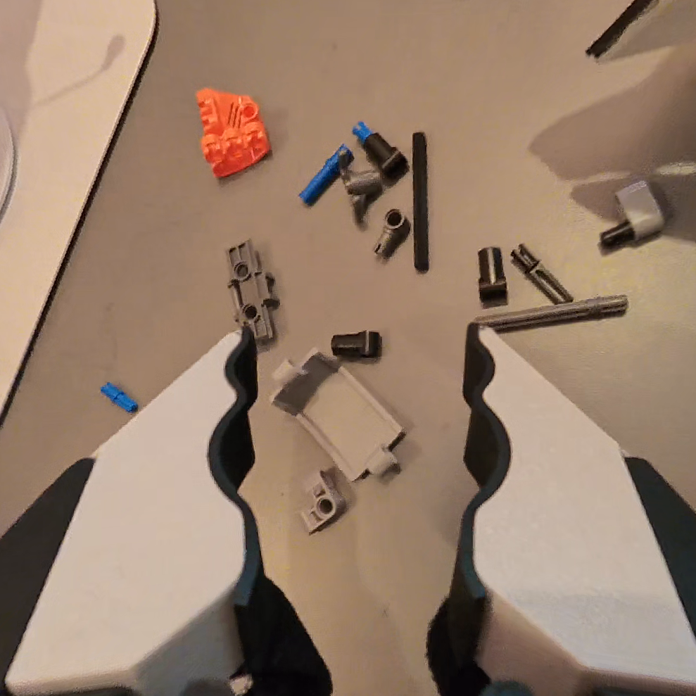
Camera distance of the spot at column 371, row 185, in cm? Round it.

19 cm

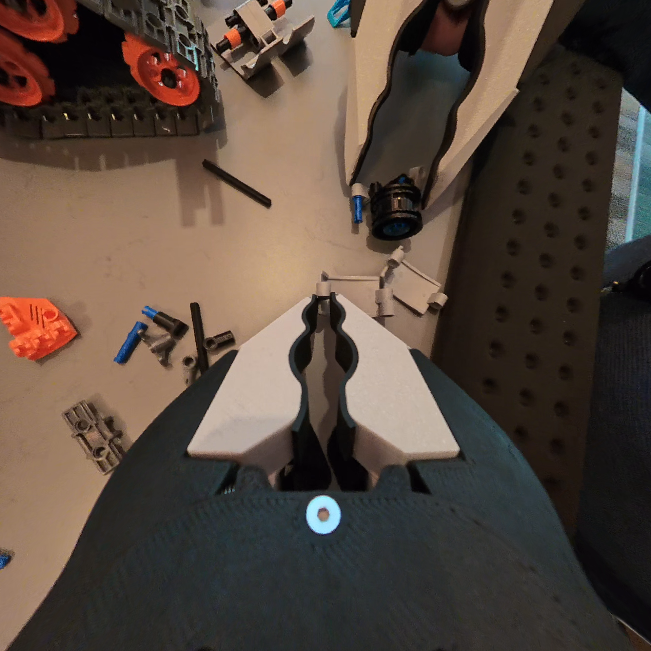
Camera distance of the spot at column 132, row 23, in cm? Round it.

12 cm

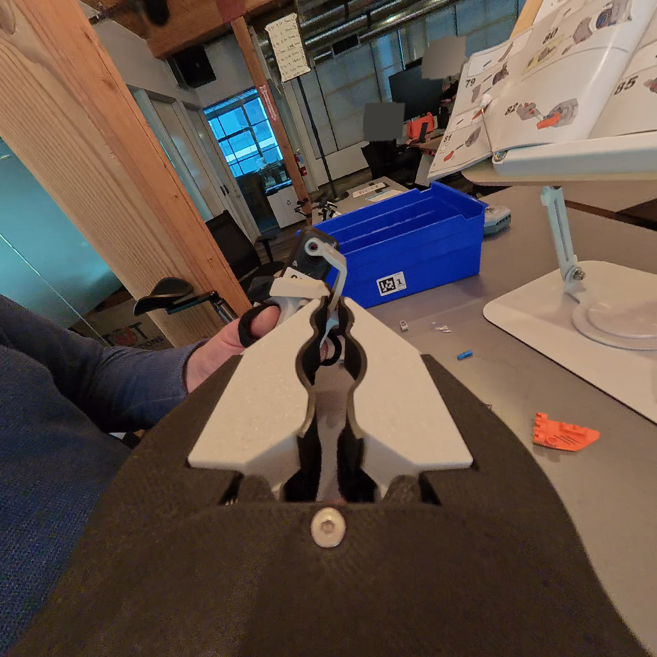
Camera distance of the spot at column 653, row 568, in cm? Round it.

16 cm

